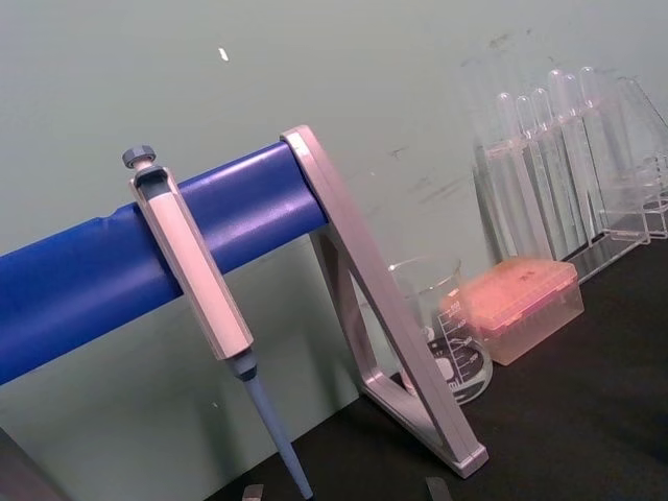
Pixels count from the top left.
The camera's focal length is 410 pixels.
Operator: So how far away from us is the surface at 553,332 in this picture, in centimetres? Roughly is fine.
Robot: Its depth is about 49 cm.
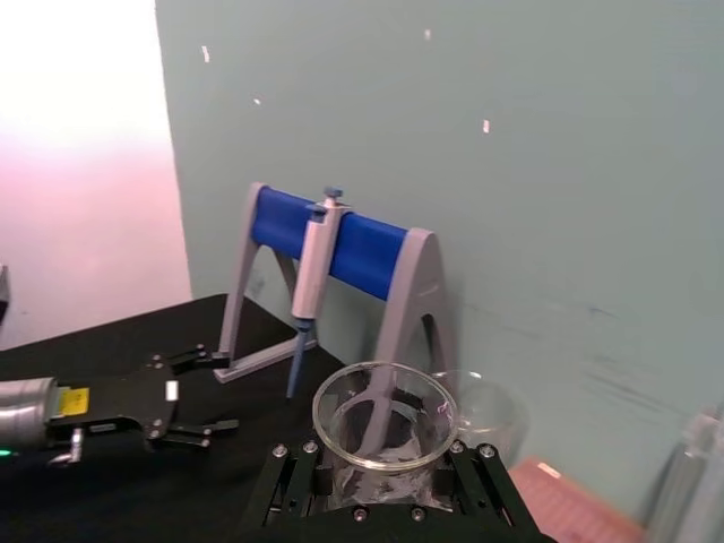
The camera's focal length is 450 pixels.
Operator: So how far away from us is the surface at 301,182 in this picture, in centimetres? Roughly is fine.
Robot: Its depth is about 67 cm.
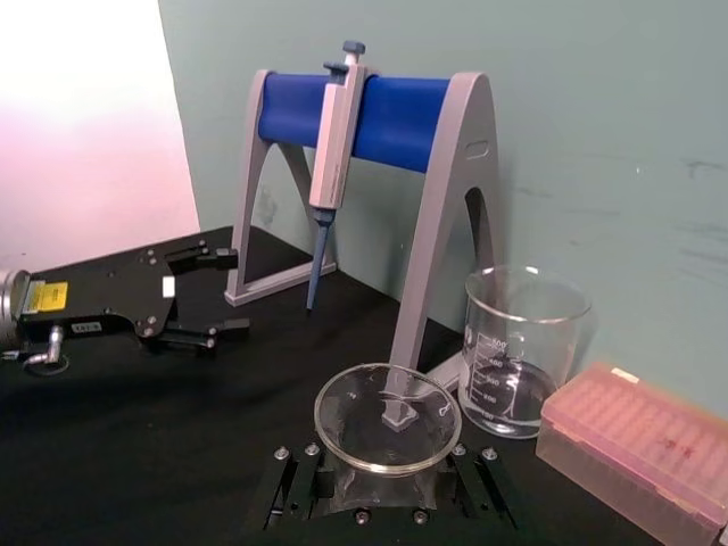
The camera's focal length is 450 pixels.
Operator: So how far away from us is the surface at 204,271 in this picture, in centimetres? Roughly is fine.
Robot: Its depth is about 66 cm.
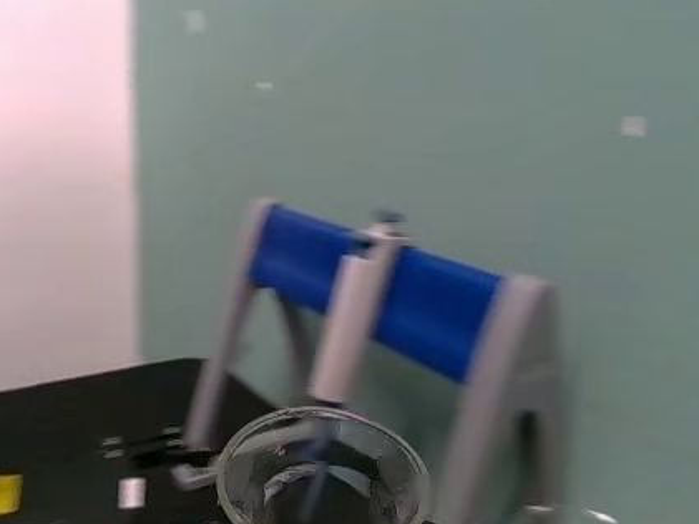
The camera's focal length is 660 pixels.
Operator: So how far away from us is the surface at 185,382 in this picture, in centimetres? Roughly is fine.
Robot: Its depth is about 82 cm.
